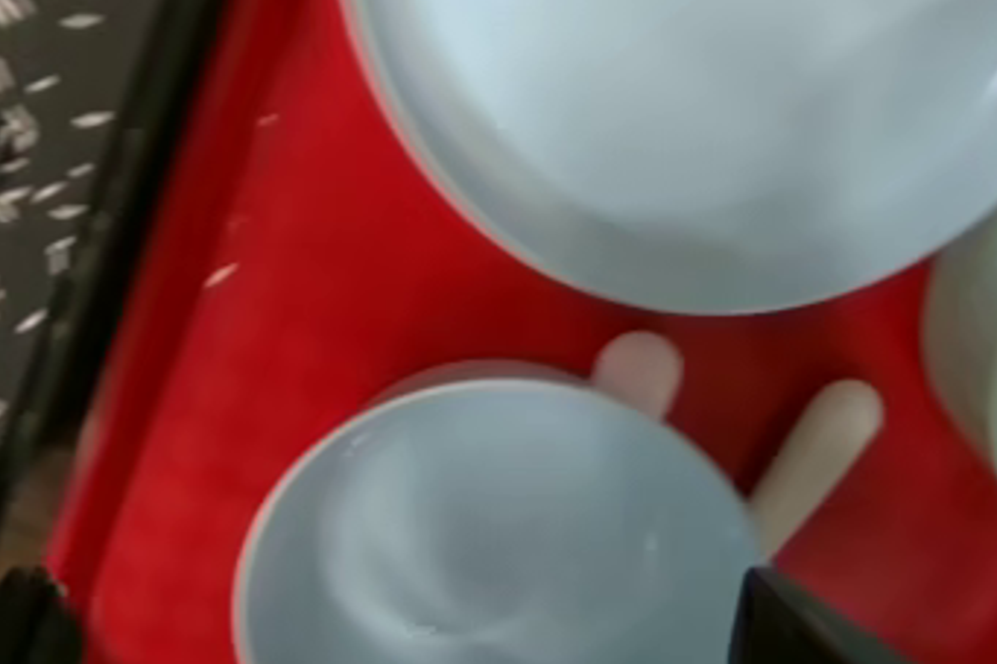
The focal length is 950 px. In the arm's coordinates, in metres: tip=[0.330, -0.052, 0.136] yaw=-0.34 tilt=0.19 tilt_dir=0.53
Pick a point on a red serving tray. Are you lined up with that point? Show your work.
Red serving tray: pixel (323, 285)
Going straight down, the gripper lands at: (331, 240)
Error right in the picture ≈ -0.002 m
Error up in the picture ≈ -0.012 m
Picture right, in the arm's axes = (cos(yaw), sin(yaw)) = (cos(-0.34), sin(-0.34)) = (0.943, -0.333)
Picture up, in the arm's axes = (-sin(yaw), cos(yaw)) = (0.333, 0.943)
Move = error right * picture right + error up * picture up = -0.002 * (0.943, -0.333) + (-0.012) * (0.333, 0.943) = (-0.006, -0.011) m
New position = tip + move = (0.330, -0.052) + (-0.006, -0.011) = (0.324, -0.063) m
Length of the move = sqrt((-0.006)^2 + (-0.011)^2) = 0.013 m
Lined up (within 0.02 m)? 0.013 < 0.02, so yes
